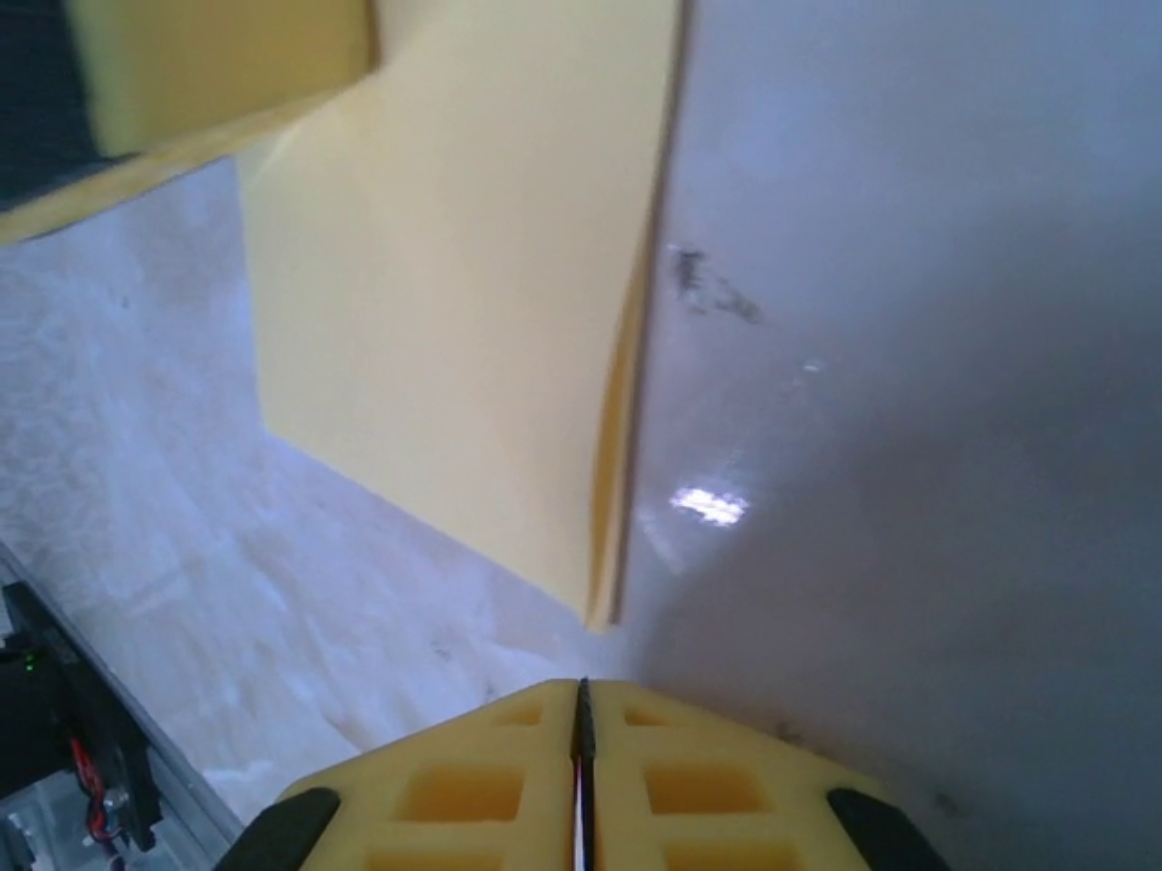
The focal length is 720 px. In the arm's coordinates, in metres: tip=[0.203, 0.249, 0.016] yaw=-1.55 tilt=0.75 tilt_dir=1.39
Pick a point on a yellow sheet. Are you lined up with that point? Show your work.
Yellow sheet: pixel (449, 225)
Spot straight below the gripper: (624, 684)
Gap right in the image ≈ -0.032 m
Gap up in the image ≈ 0.061 m
Image right, in the arm's axes = (cos(yaw), sin(yaw)) = (cos(-1.55), sin(-1.55)) = (0.021, -1.000)
Image up, in the arm's axes = (-sin(yaw), cos(yaw)) = (1.000, 0.021)
Move = gap right × image right + gap up × image up = -0.032 × (0.021, -1.000) + 0.061 × (1.000, 0.021) = (0.060, 0.033) m
Goal = tip + move = (0.203, 0.249) + (0.060, 0.033) = (0.263, 0.282) m
Length of the move = √(0.060² + 0.033²) = 0.068 m
Lined up (within 0.02 m)? 0.068 ≥ 0.02, so no
